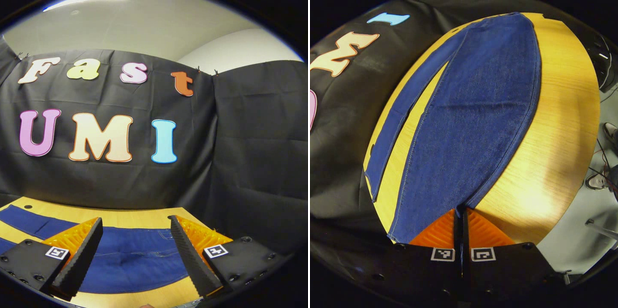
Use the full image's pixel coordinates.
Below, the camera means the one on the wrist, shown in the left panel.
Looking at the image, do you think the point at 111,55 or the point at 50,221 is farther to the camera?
the point at 111,55

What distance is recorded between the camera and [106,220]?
59.7 cm

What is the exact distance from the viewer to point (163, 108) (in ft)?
2.737

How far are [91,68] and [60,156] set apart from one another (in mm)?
683

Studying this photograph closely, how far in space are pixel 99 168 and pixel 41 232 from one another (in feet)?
1.618

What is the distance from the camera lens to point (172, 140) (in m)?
0.845

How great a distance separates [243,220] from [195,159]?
635 millimetres

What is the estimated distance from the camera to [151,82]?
814 millimetres

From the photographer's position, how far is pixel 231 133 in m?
0.896

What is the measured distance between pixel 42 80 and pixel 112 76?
0.494m

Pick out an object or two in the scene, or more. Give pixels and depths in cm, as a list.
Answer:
- cloth wall [103,179]: 71.0 cm
- jeans [129,256]: 34.0 cm

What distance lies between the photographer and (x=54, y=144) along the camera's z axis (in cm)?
60.7

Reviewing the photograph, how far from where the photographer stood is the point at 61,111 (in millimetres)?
616

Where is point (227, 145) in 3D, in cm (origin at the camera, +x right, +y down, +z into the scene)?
(55.5, -7.3, 92.3)

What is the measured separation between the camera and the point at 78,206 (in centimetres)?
68.5

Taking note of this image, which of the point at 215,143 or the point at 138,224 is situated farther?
the point at 215,143

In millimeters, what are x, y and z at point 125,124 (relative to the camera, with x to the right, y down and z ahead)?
(-160, -191, 743)

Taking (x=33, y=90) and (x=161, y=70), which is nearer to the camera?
(x=33, y=90)
